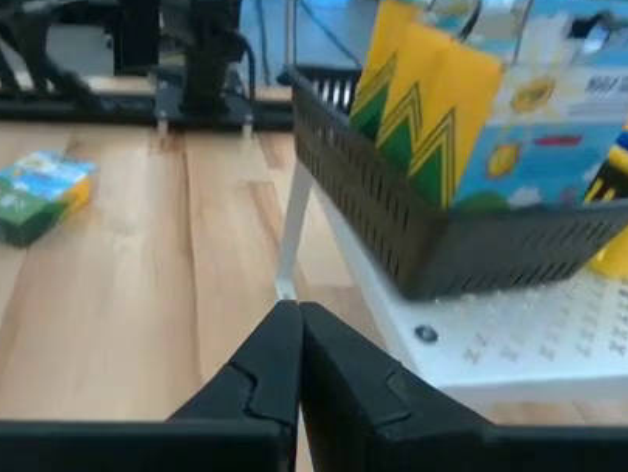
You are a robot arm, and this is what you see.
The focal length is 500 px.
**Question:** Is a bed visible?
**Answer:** no

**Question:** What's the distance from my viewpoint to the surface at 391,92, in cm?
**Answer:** It's 20.8 cm away.

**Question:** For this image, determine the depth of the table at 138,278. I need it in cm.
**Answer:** It's 39.6 cm away.

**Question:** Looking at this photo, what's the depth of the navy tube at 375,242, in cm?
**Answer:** I can't find the navy tube in this picture.

